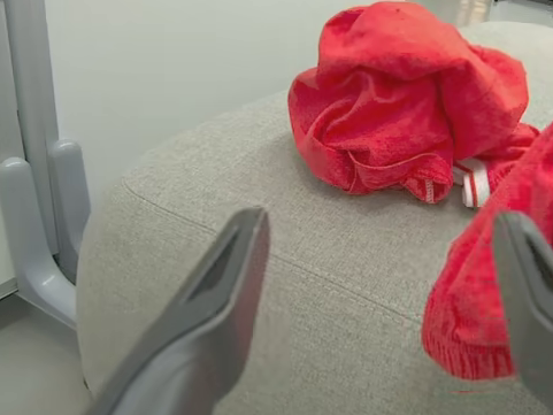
I want to know how far point 53,158 is from the camera. I need it in cm. Answer in a sentence.

Seen from the camera, point 53,158 lies at a depth of 72.5cm.

How far is point 89,252 from where the picture was taken? I need it in cm. Answer in a sentence.

From the look of it, point 89,252 is 49.9cm from the camera.

How much more remote from the camera is point 10,128 than point 110,246? I need it in cm. Answer in a sentence.

From the camera, point 10,128 is more distant than point 110,246 by 20.7cm.

